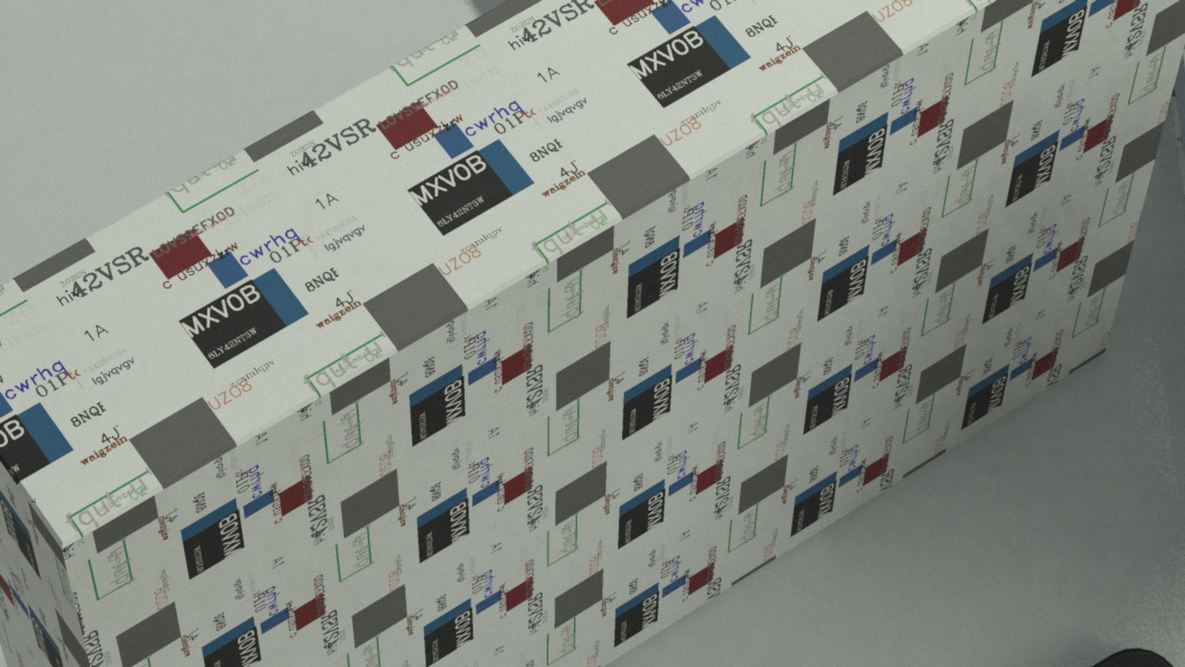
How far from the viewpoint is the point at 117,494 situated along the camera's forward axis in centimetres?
73.1

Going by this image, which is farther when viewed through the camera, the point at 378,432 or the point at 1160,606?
the point at 1160,606

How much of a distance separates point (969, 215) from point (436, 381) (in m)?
0.158

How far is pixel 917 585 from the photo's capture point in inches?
37.72

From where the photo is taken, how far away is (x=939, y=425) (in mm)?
959

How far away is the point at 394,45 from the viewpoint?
1.037 metres

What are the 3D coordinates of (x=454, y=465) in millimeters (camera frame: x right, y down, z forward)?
(-29, 28, 804)

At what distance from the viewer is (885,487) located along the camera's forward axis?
969 millimetres

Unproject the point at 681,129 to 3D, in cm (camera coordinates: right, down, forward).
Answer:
(1.8, -4.1, 77.4)

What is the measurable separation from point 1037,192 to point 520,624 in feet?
0.511

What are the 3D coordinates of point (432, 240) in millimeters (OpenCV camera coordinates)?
(-32, -18, 760)

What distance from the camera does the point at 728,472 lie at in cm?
89.8

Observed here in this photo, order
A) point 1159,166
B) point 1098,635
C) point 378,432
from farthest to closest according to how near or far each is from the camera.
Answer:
point 1159,166
point 1098,635
point 378,432

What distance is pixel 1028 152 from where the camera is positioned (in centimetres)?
86.2

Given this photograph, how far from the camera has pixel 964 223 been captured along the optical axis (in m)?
0.871

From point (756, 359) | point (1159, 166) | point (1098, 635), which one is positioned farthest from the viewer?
point (1159, 166)

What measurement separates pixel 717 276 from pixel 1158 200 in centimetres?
23.9

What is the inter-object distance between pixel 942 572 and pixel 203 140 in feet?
0.753

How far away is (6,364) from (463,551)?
135 millimetres

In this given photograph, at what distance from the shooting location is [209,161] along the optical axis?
1.018 m

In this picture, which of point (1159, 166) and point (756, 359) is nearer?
point (756, 359)
